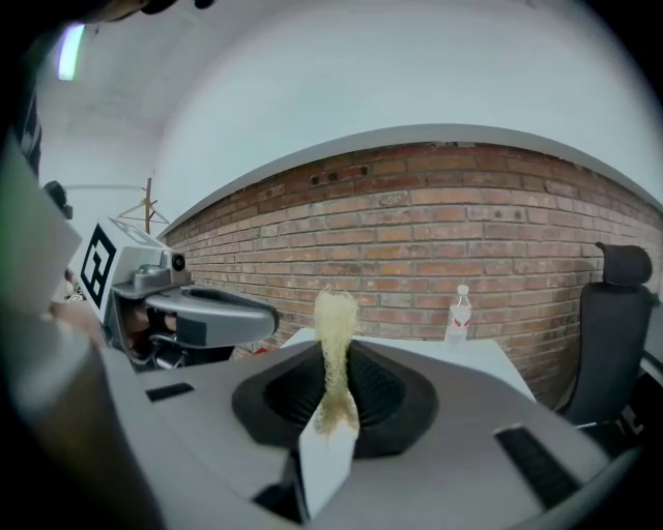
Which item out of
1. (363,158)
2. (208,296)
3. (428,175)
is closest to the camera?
(208,296)

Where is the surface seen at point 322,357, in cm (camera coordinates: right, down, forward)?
(-0.9, 6.2, 9.3)

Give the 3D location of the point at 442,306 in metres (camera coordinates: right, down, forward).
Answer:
(0.368, 0.151, 0.473)

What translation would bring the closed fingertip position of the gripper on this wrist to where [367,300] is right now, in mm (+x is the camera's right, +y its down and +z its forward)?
(120, 87, 463)

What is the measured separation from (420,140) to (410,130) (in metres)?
0.06

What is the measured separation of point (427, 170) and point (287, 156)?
1.530ft

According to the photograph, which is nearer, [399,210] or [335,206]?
[399,210]

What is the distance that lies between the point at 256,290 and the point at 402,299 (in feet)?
2.34

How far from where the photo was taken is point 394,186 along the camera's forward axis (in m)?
0.48

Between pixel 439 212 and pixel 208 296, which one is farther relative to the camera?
pixel 439 212

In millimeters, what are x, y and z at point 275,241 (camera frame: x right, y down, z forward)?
(-285, -101, 687)

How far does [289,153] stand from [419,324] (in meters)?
0.74

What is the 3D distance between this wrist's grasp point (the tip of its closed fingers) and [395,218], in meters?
0.48

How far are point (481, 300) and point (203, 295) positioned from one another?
70.6 centimetres

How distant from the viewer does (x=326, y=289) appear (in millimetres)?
623

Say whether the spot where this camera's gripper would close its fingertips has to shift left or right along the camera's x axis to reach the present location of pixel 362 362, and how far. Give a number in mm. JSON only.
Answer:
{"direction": "right", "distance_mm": 22}

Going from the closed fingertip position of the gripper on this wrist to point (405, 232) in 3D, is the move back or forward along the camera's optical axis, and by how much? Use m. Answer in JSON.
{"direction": "forward", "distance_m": 0.381}

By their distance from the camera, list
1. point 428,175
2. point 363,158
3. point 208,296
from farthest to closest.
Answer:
point 363,158, point 428,175, point 208,296

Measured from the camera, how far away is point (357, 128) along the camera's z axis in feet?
1.16

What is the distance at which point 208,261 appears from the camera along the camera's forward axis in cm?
95.1

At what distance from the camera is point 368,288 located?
561 millimetres

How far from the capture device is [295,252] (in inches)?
25.70

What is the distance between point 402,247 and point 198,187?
110.6cm

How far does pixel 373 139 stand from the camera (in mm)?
383

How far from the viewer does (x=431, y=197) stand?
0.44 metres

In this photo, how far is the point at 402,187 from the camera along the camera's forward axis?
1.534 feet

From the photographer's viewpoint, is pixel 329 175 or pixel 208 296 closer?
pixel 208 296
